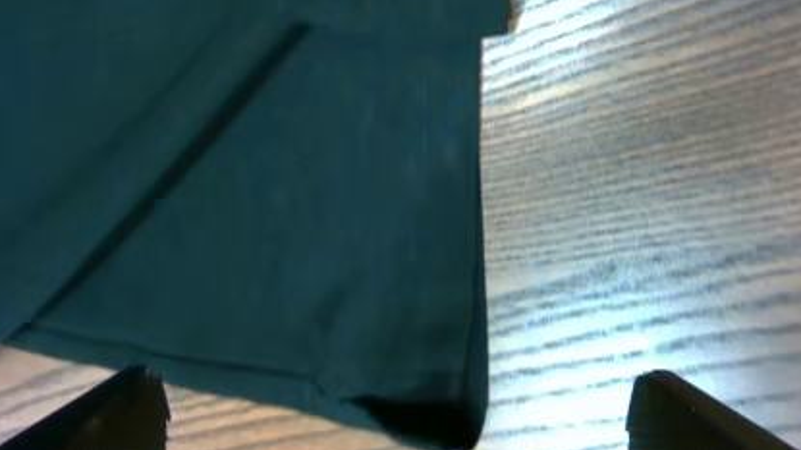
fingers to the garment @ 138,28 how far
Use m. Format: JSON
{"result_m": 0.165}
